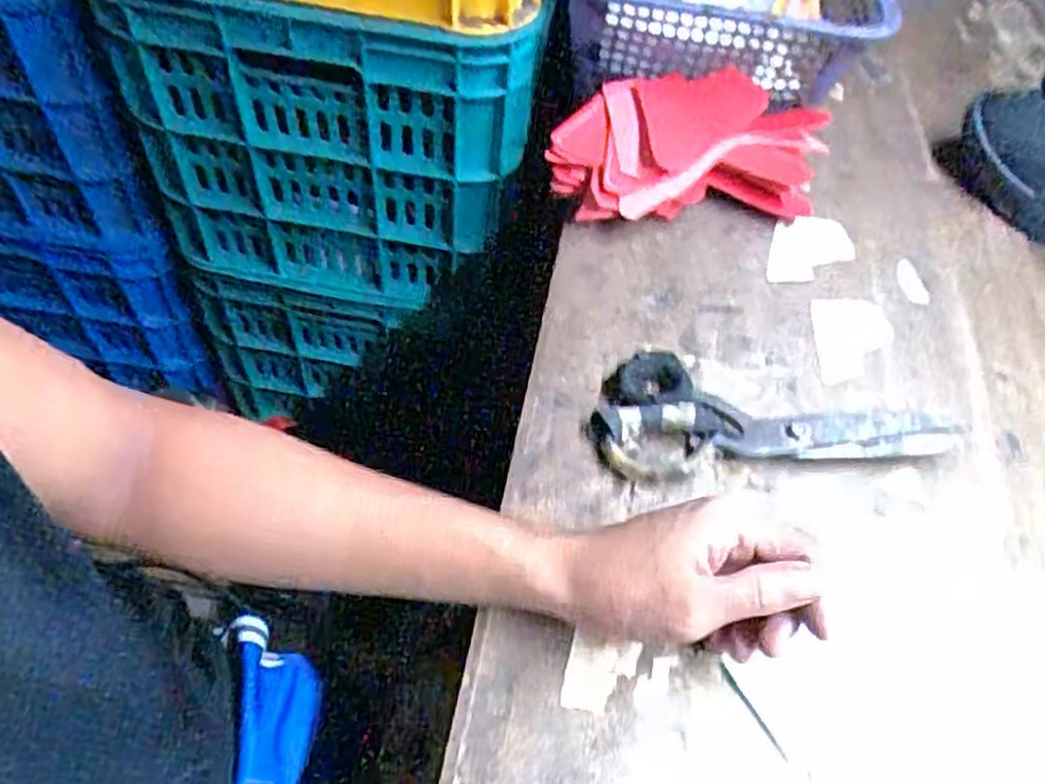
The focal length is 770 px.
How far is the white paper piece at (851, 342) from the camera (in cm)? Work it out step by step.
Opposite edges: (835, 299), (835, 385)
Actual size across the view ~ 6.2 cm
Size in the image = 385 - 299 = 86 px
Distance from the camera = focal length * actual size / size in the image = 770 * 6.2 / 86 = 55.5 cm
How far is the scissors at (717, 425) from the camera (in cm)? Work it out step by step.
Opposite edges: (600, 455), (958, 423)
Actual size across the view ~ 23.4 cm
Size in the image = sqrt((958 - 600)**2 + (455 - 423)**2) = 359 px
Distance from the camera = focal length * actual size / size in the image = 770 * 23.4 / 359 = 50.2 cm
